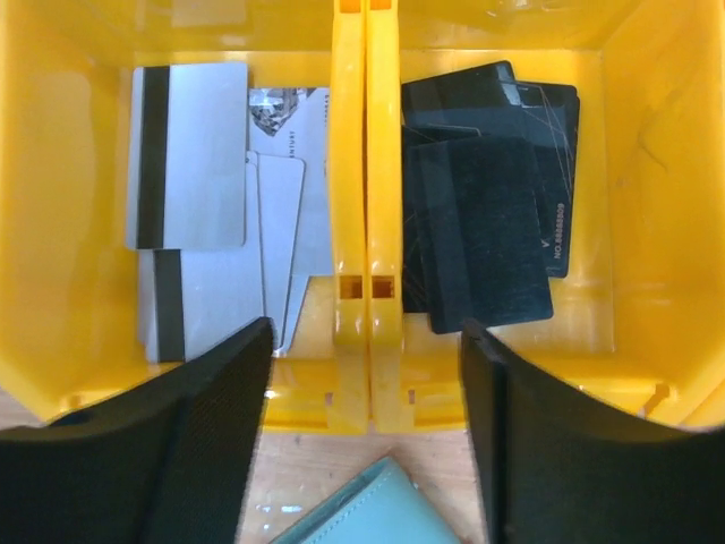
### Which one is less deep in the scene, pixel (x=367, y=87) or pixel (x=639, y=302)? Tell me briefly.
Pixel (x=367, y=87).

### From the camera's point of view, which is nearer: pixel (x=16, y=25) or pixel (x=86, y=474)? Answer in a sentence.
Pretty sure it's pixel (x=86, y=474).

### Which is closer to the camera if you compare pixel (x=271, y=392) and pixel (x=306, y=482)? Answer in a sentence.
Pixel (x=271, y=392) is closest.

